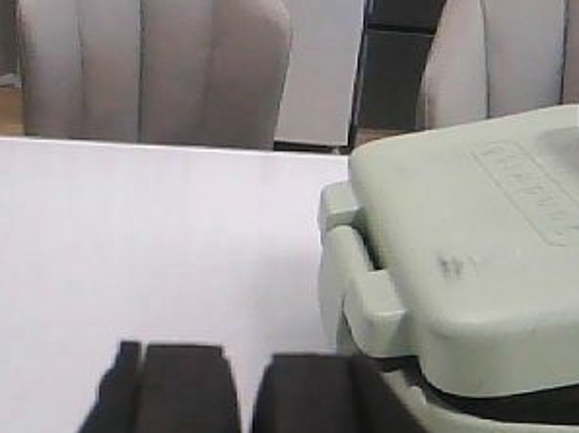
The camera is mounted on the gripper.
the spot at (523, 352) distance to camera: 1.3 ft
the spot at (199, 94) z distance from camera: 5.8 ft
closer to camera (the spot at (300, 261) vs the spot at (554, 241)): the spot at (554, 241)
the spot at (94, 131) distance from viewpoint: 5.6 ft
